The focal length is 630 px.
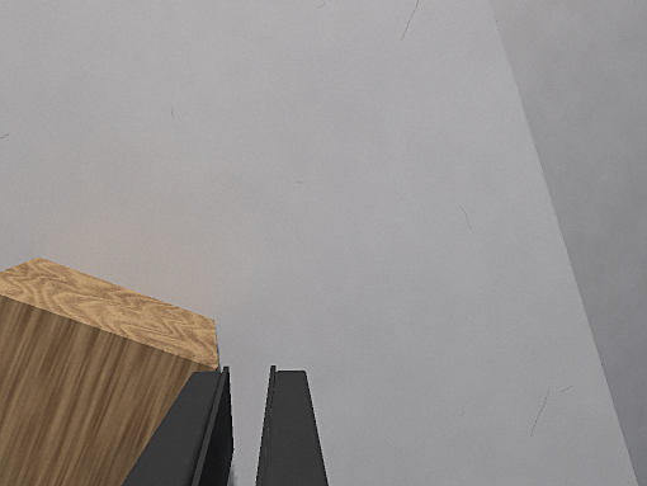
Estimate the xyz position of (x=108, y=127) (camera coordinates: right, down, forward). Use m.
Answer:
(-0.071, -0.038, 0.209)

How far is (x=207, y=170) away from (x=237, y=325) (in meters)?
0.055

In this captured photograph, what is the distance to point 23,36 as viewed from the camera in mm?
202

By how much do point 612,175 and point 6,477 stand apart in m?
1.115

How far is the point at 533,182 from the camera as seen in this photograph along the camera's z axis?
0.238 m

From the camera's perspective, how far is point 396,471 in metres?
0.237

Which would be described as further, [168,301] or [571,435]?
[571,435]

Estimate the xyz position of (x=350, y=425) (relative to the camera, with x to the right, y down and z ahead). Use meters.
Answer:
(0.010, 0.067, 0.232)

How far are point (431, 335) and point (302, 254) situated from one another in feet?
0.190

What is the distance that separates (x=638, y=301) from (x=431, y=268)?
103.3 centimetres

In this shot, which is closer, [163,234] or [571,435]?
[163,234]

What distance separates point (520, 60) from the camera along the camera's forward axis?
104.5 cm

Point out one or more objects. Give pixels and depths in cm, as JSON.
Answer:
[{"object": "block", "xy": [86, 374], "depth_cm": 15.4}]

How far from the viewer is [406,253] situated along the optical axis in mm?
231

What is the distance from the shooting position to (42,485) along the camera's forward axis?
0.507 ft

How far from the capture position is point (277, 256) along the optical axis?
0.730 ft

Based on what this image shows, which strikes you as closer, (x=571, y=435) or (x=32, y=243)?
(x=32, y=243)

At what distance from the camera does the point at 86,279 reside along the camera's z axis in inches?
7.94
